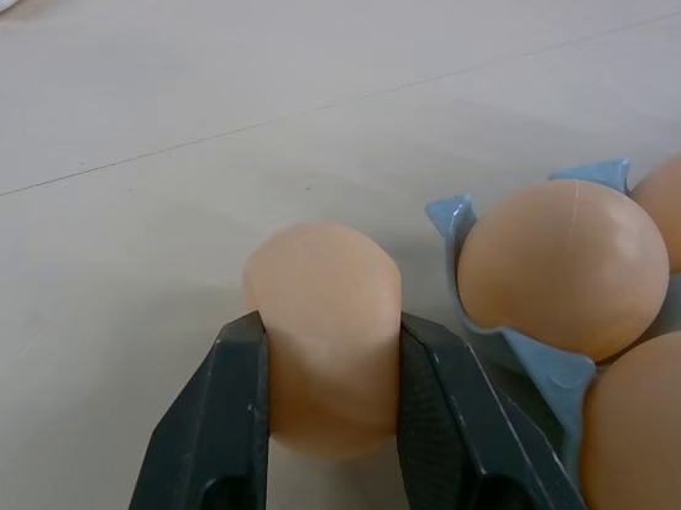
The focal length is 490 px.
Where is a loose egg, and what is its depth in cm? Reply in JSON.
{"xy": [323, 334], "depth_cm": 8.6}
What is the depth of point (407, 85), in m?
0.210
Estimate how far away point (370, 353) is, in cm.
8.7
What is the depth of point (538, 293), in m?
0.095
